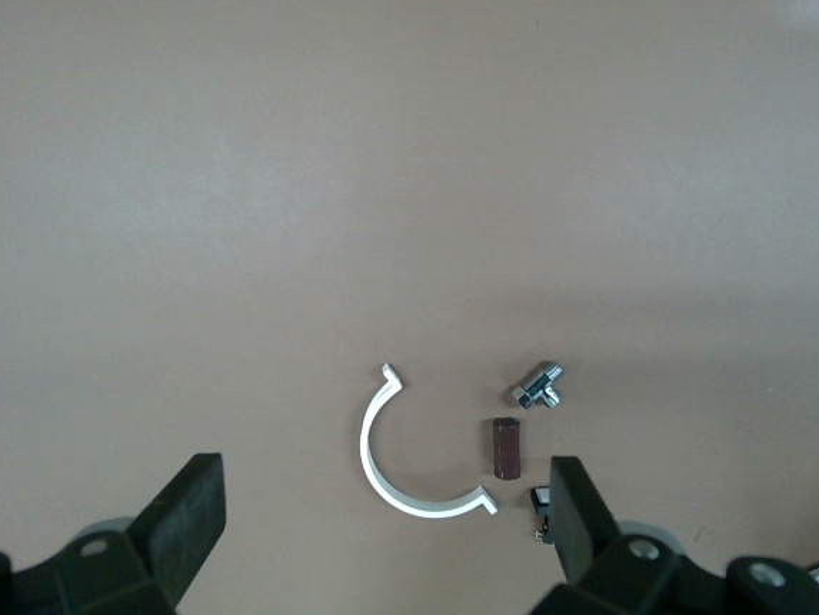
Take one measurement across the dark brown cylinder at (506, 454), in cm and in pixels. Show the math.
Actual size: about 6.6 cm
Opposite edges: (506, 418), (506, 479)
Size in the image = 479 - 418 = 61 px
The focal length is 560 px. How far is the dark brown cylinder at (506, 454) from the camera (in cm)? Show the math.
Distance from the camera = focal length * actual size / size in the image = 560 * 6.6 / 61 = 60.6 cm
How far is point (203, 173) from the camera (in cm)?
58.7
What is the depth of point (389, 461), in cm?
61.5
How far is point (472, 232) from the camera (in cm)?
60.2
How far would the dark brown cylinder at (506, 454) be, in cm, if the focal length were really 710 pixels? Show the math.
Distance from the camera = focal length * actual size / size in the image = 710 * 6.6 / 61 = 76.8 cm
